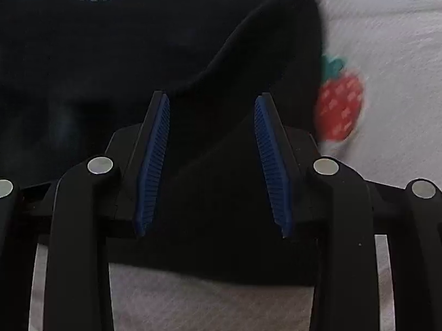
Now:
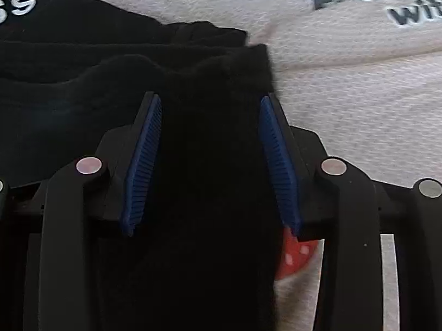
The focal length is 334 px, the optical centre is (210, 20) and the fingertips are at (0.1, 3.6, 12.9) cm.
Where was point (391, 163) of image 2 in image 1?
[406, 79]
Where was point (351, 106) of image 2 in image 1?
[377, 43]
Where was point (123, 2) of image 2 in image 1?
out of view
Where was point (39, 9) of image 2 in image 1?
out of view
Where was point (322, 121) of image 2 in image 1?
[357, 52]
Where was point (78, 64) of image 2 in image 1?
[178, 28]
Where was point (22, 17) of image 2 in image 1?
out of view
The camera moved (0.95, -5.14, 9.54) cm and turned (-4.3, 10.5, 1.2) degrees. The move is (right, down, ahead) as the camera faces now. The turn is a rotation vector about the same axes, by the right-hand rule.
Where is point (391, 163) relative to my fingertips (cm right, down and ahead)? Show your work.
Match in image 1: (406, 79)
Lens distortion: too large to triangulate
Depth ≈ 14.3 cm
Right of the camera ≈ 9.3 cm
Down from the camera ≈ 7.4 cm
From the fingertips = (right, down, depth) - fingertips = (9.3, 7.4, 14.3) - (0.1, 3.6, 12.9) = (9.2, 3.8, 1.4) cm
Is that point where the fingertips would close? no
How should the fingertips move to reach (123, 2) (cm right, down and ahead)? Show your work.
Match in image 1: out of view, so can't triangulate
Depth ≈ 22.6 cm
Right of the camera ≈ -6.1 cm
Down from the camera ≈ -1.2 cm
From the fingertips = (right, down, depth) - fingertips = (-6.1, -1.2, 22.6) - (0.1, 3.6, 12.9) = (-6.2, -4.8, 9.7) cm
Is that point where the fingertips would close? no
